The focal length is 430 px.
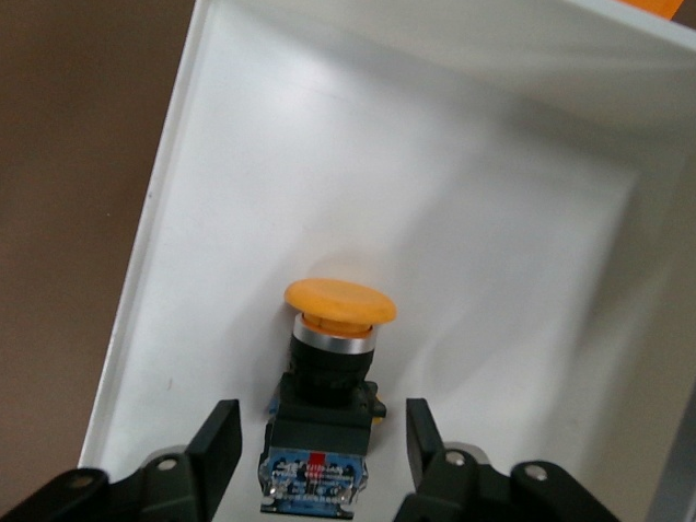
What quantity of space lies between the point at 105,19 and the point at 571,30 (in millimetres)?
361

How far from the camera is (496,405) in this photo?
0.176 metres

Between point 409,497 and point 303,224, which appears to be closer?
point 409,497

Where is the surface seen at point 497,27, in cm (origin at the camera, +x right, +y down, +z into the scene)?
(4.4, -6.9, 12.4)

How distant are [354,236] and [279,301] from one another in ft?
0.123

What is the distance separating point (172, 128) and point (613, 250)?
6.94 inches

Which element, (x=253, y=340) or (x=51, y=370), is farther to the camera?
(x=51, y=370)

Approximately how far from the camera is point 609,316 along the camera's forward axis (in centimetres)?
17.3

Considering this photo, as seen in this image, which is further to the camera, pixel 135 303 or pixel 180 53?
pixel 180 53

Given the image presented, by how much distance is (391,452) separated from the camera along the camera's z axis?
174 millimetres

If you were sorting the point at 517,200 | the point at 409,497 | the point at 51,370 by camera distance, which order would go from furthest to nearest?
the point at 51,370 > the point at 517,200 > the point at 409,497

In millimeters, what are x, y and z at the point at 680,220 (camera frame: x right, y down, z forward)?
(123, -15, 154)

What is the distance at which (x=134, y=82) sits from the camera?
1.128ft

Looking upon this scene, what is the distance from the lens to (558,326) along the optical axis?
175mm

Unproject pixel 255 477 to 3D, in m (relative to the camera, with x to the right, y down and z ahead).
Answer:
(-0.038, 0.088, 0.171)

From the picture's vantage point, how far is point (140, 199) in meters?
0.355

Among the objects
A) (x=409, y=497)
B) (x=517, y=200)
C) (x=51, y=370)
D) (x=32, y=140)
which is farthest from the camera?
(x=51, y=370)

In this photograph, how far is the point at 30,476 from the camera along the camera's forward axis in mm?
377

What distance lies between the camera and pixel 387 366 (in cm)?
16.9

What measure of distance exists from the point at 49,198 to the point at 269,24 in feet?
0.978

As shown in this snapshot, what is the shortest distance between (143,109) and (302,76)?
0.253 m

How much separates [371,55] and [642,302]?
0.464 feet

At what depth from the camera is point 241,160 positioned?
0.501 ft
